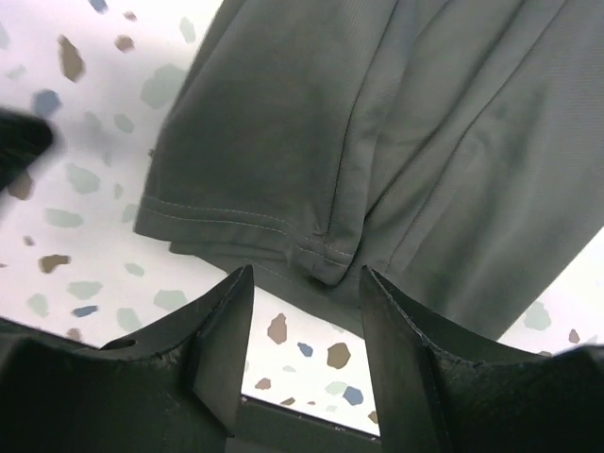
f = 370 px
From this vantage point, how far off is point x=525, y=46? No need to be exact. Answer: 17 centimetres
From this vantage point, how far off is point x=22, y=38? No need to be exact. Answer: 18 centimetres
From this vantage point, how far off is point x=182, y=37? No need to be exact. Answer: 17 centimetres
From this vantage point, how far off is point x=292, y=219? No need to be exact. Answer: 20 centimetres
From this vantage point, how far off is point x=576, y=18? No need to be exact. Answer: 17 centimetres
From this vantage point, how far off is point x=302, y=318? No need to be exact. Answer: 22 centimetres
